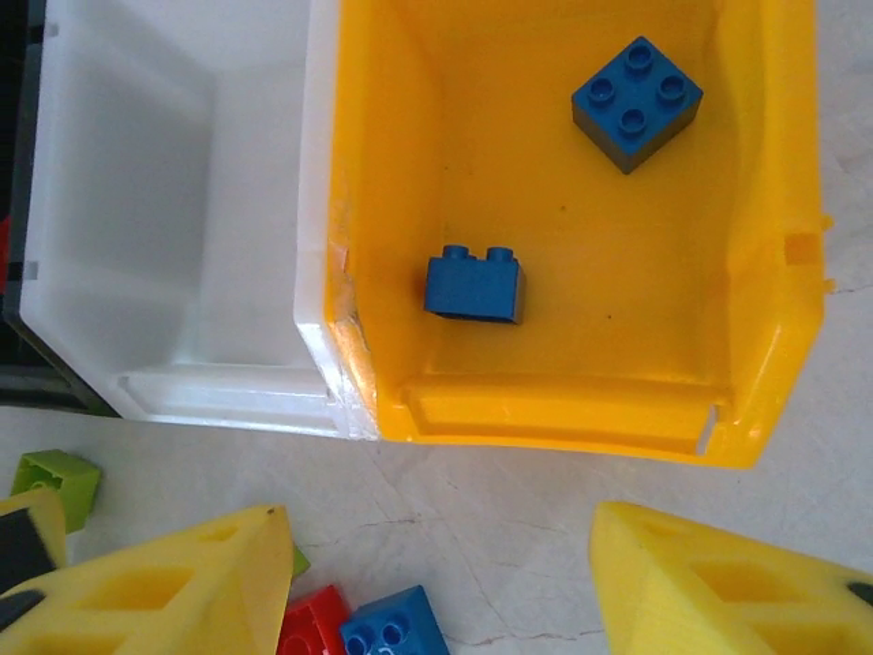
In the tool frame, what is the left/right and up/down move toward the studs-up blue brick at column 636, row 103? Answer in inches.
Right by 2.7 in / up by 2.4 in.
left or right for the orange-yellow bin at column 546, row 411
Right.
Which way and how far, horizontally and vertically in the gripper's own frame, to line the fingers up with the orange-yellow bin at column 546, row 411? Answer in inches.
Right by 1.3 in / down by 0.9 in.
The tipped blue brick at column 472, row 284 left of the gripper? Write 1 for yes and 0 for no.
0
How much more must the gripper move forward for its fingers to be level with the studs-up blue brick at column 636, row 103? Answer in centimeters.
13.1 cm.
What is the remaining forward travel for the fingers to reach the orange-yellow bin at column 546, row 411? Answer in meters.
0.071 m.
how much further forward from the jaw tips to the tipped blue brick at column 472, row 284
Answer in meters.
0.103 m.
